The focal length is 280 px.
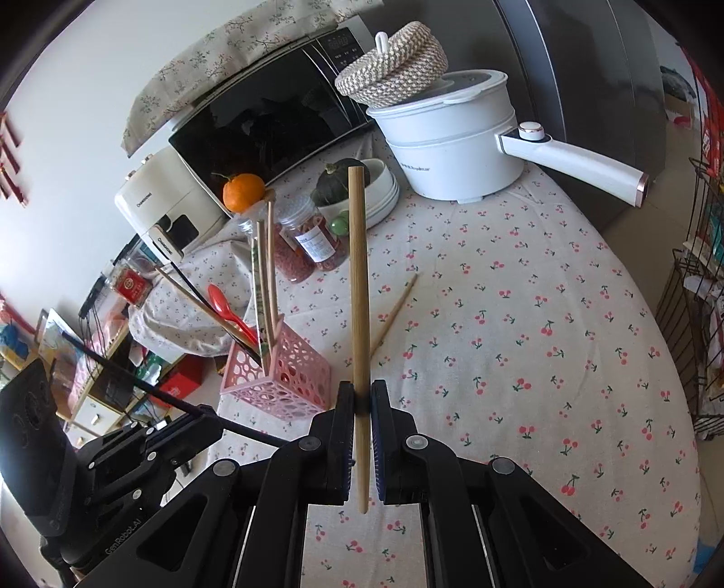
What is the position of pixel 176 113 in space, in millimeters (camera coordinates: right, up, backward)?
(-359, 392, -330)

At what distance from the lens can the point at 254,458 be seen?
0.305 metres

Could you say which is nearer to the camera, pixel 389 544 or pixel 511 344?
pixel 389 544

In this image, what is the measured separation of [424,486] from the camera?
0.063 m

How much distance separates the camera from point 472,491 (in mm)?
62

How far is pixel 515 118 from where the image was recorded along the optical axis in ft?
0.953

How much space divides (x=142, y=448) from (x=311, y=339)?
0.896 feet

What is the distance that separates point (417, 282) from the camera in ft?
1.152

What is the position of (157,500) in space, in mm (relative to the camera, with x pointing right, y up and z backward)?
(-103, -91, -87)

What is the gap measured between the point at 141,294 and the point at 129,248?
16.0 cm

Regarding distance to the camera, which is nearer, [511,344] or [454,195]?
[511,344]

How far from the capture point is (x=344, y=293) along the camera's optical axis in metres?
0.401

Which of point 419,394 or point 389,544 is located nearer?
point 389,544

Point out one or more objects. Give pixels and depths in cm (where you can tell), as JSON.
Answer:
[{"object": "bowl", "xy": [382, 185], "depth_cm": 41.3}, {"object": "wooden chopstick", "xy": [359, 290]}, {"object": "round table", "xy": [521, 317], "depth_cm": 25.8}]

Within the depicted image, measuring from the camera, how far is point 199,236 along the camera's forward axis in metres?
0.602

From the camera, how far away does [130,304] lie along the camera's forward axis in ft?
2.199

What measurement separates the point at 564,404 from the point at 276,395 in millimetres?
271

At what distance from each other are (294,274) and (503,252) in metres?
0.326
